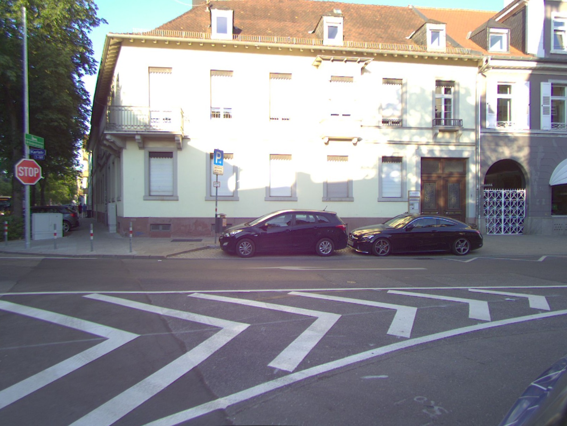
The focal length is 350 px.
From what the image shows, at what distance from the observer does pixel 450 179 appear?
1781cm

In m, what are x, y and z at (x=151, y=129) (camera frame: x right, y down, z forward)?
(-5.86, -3.58, 15.26)

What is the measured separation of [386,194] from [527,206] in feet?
24.4

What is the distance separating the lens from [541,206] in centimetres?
1829

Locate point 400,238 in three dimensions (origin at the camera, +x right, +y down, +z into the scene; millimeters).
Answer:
(3923, 824, 12112)

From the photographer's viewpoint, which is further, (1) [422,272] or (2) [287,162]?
(2) [287,162]

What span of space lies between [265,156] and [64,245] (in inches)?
348

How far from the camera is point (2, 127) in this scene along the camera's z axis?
15.3m

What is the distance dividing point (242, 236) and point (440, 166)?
37.0 ft

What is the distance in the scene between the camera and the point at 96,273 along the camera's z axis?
7747 millimetres

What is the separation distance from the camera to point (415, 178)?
17.2 metres

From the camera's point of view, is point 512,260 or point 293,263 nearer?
point 293,263

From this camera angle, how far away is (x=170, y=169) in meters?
15.4

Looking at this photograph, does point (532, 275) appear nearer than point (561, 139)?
Yes

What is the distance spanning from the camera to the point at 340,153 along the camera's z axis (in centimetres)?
1661

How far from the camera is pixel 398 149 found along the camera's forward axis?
670 inches

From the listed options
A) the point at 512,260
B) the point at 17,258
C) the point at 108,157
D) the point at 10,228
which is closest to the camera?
the point at 17,258

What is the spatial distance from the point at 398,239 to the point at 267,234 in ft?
14.6

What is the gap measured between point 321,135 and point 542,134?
36.8 feet

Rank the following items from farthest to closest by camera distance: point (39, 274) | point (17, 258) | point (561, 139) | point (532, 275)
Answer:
point (561, 139)
point (17, 258)
point (532, 275)
point (39, 274)

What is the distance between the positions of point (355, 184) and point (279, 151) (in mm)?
3834

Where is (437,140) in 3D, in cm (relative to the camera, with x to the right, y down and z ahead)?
(732, -333, 1727)

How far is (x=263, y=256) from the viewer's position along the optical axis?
11.3m
